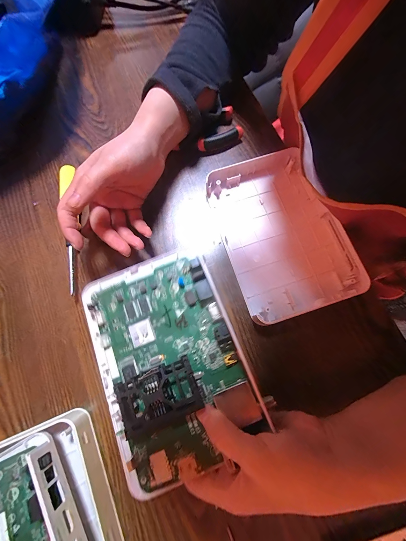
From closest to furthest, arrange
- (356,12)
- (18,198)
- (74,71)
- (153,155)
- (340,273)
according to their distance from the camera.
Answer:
(356,12) < (153,155) < (340,273) < (18,198) < (74,71)

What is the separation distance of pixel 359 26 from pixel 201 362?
0.825 ft

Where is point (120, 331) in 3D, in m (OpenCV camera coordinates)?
(-0.074, 0.054, 0.204)

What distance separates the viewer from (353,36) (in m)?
0.14

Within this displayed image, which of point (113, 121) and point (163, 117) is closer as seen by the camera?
point (163, 117)

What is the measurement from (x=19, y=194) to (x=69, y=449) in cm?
28.9

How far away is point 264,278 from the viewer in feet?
0.83

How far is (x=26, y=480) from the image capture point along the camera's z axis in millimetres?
184

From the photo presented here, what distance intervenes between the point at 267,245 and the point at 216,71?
0.21 m

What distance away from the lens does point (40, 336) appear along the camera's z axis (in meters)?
0.24

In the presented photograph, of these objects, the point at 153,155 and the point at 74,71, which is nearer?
the point at 153,155

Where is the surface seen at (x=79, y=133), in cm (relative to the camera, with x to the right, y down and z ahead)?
(-16.5, -18.3, 30.7)

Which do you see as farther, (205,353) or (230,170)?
(230,170)

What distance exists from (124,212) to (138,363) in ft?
0.51

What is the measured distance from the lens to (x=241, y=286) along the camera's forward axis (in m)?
0.25

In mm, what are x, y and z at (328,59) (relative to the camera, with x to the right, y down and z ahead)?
(88, -149, 162)

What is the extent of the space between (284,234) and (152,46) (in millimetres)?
342

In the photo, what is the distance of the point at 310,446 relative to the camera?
0.498 ft

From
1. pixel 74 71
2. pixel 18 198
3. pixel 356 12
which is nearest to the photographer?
pixel 356 12

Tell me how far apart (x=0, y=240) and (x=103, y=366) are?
0.21 m

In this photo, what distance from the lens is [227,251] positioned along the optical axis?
26.3cm

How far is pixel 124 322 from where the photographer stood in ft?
0.67

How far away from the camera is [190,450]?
0.573 feet
